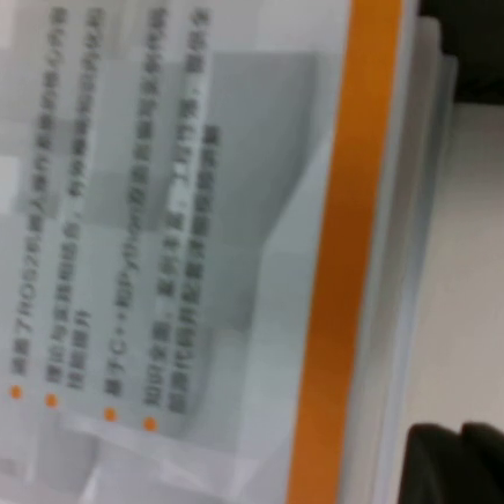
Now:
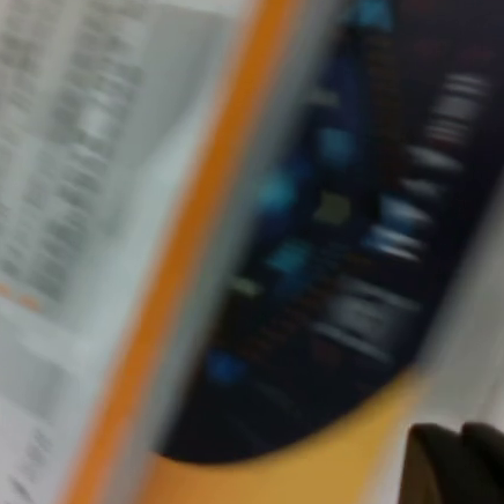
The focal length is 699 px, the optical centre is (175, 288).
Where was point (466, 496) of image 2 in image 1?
on the gripper
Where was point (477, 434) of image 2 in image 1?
on the gripper
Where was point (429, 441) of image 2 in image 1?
on the gripper
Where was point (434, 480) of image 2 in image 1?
on the gripper
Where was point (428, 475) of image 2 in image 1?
on the gripper
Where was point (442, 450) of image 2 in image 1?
on the gripper
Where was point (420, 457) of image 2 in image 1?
on the gripper
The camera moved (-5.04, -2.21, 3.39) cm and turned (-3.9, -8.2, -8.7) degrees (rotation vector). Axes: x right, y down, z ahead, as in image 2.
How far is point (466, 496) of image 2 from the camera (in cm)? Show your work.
Same point in image 1: it moves with the camera, so can't triangulate
Depth ≈ 9.1 cm
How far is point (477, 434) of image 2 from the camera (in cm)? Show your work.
Same point in image 1: it moves with the camera, so can't triangulate
Depth ≈ 11.2 cm
